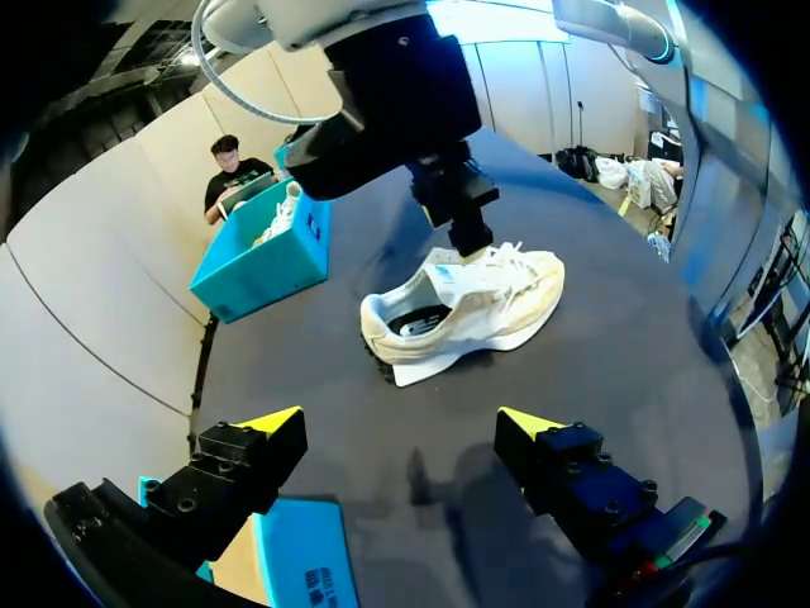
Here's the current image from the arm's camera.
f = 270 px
If a divider is placed between the insole and the shoebox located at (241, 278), on which side of it in the image does the shoebox end up, right or left?
Answer:
left
To bring the shoebox to the middle of the view, should the image content be dragged left or right?
Answer:
right
If pixel size alone were used to judge real size, would that method overestimate or underestimate the shoebox relative to the shoe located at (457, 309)?
Answer:
underestimate
